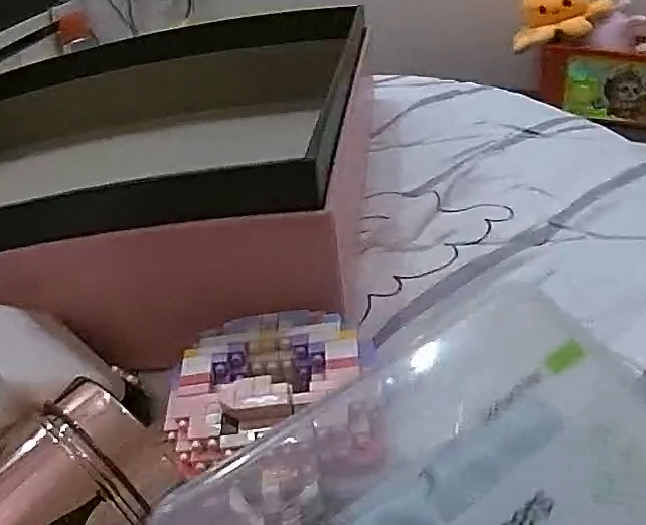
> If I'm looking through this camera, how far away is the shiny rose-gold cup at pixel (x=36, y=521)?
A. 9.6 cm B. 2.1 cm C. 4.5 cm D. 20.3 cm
A.
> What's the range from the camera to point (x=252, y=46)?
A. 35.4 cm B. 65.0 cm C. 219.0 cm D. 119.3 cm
A.
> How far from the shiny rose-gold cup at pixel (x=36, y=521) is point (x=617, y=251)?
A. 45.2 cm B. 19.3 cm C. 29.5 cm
B.
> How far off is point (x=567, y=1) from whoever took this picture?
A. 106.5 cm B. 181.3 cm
A.
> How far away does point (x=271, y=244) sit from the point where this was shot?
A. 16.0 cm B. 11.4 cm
A.
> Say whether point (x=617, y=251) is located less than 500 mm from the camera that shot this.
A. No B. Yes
B.
